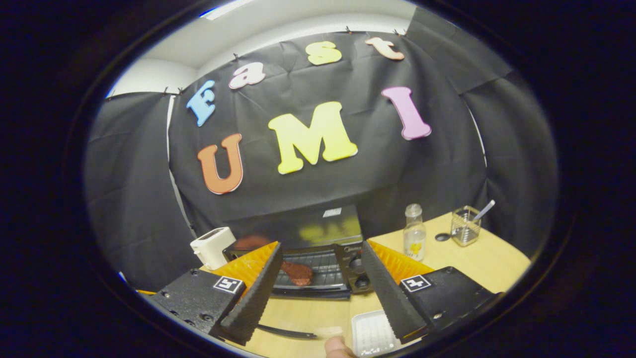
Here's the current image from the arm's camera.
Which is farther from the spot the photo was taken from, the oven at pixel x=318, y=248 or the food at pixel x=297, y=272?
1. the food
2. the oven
1
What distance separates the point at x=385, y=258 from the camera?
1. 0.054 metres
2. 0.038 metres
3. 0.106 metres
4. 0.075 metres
3
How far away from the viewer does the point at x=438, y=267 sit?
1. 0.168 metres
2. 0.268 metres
2
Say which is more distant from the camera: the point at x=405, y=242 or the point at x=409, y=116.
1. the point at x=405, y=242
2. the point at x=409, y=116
2
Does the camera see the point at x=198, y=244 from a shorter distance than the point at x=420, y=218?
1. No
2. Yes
1
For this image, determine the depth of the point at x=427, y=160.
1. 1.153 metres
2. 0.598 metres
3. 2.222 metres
2
